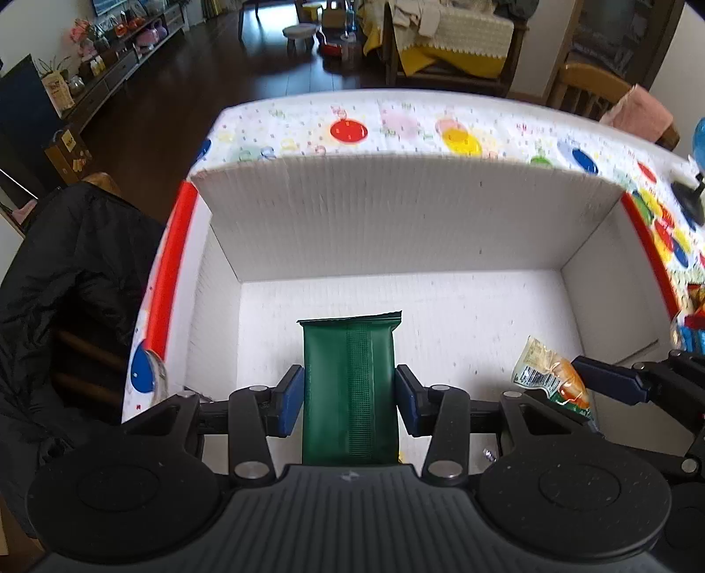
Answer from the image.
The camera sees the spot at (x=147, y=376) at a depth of 0.203 meters.
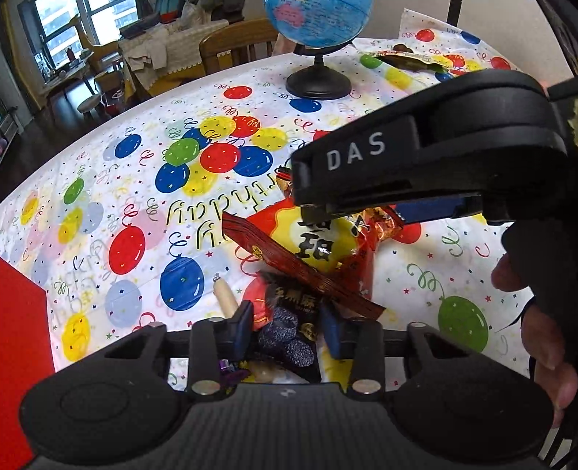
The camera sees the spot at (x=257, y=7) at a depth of 1.429 meters.
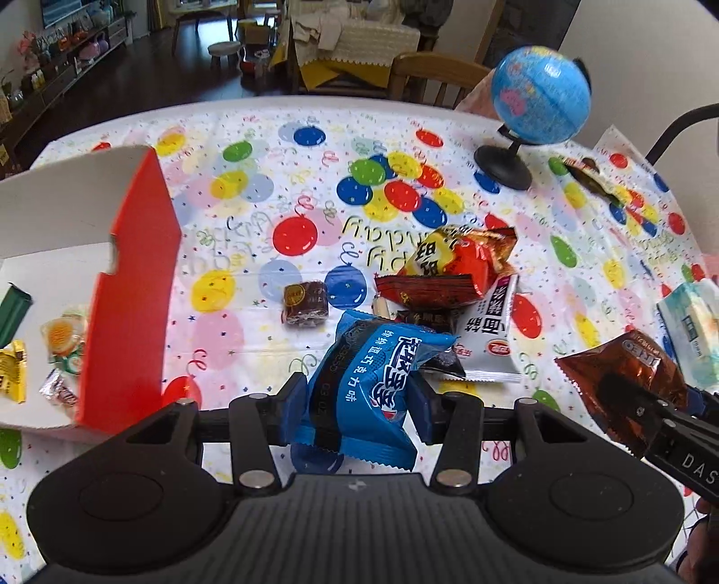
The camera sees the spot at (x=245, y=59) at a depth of 1.901 meters.
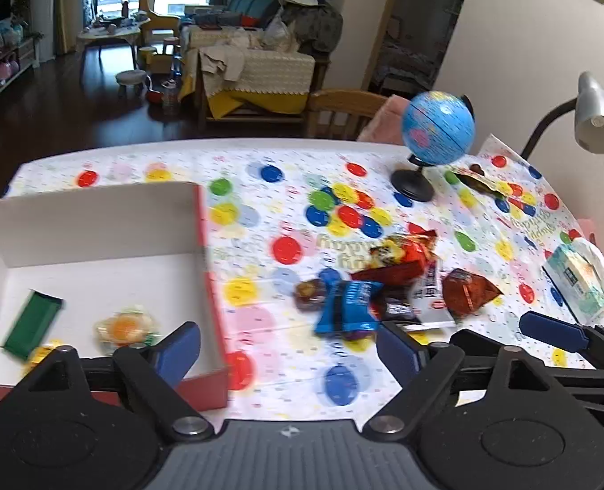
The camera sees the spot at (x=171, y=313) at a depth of 0.340 meters.
